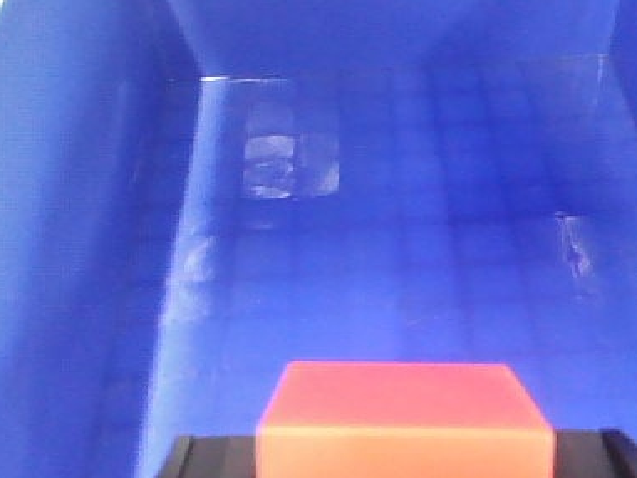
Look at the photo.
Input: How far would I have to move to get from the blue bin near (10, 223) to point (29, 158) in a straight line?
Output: 0.035 m
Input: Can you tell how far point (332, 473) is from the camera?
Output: 0.091 m
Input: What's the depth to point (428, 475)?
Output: 0.090 m
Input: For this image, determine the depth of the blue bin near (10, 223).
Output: 0.336 m
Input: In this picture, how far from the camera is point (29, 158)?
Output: 0.357 m
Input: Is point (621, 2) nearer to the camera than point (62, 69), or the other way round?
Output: point (62, 69)
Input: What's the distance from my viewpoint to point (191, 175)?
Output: 0.514 m
